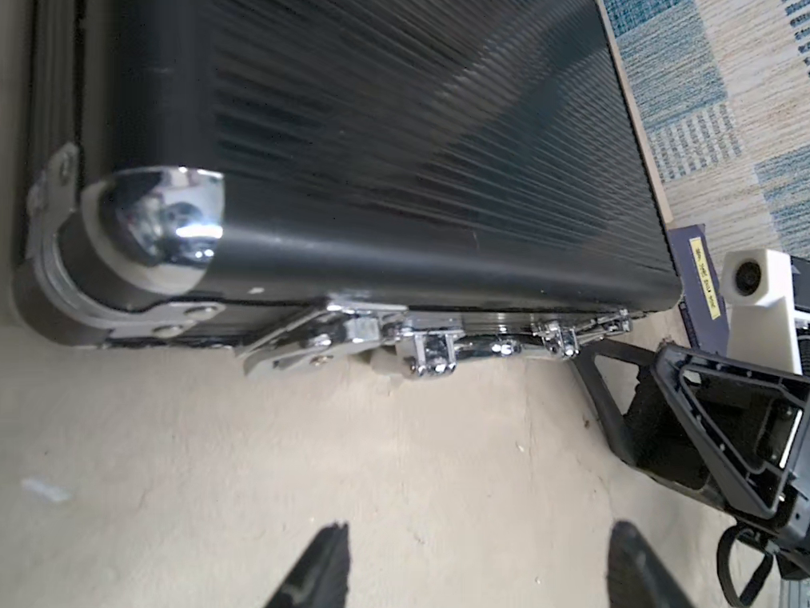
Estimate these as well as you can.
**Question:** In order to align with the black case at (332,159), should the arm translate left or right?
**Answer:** Left

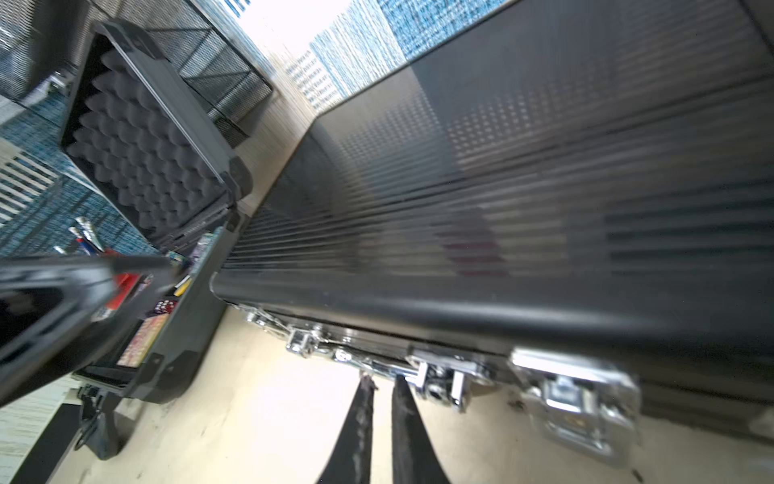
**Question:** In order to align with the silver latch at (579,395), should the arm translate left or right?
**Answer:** Right

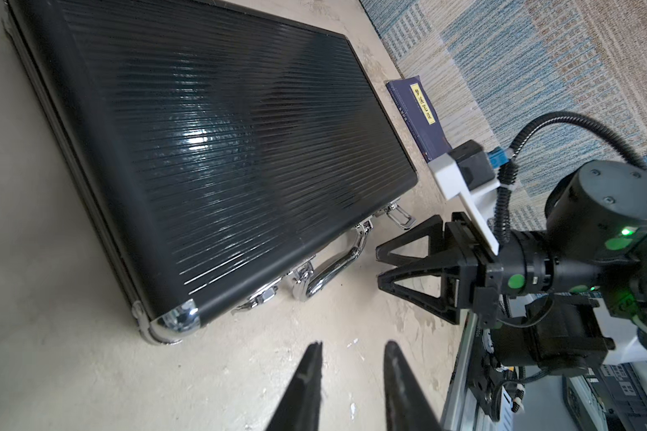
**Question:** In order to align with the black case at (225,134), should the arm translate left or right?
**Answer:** Left

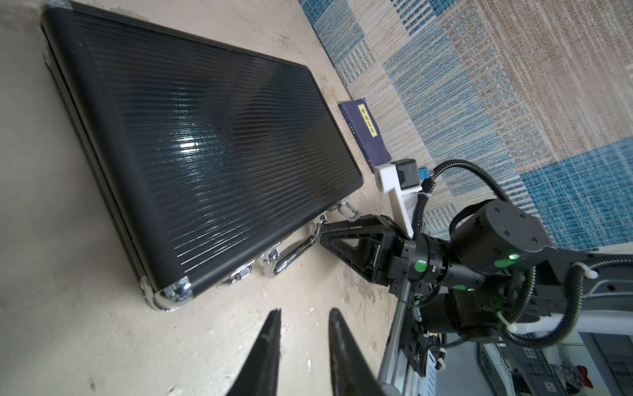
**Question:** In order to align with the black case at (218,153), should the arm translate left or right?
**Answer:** Left

